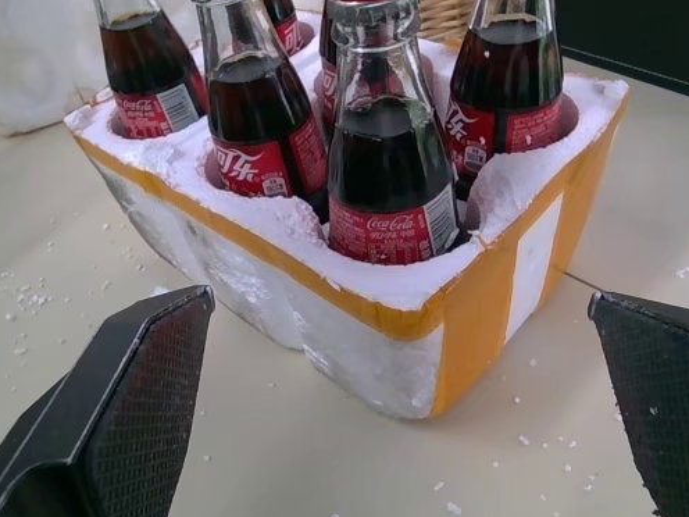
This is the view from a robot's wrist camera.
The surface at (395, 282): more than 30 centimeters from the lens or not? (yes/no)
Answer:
No.
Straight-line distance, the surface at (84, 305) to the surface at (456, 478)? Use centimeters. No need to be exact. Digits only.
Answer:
25
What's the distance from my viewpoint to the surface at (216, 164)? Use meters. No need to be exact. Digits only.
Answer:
0.26
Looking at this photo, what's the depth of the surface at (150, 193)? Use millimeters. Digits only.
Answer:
271
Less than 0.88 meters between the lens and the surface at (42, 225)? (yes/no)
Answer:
Yes.
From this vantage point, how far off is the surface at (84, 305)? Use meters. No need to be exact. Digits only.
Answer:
0.35
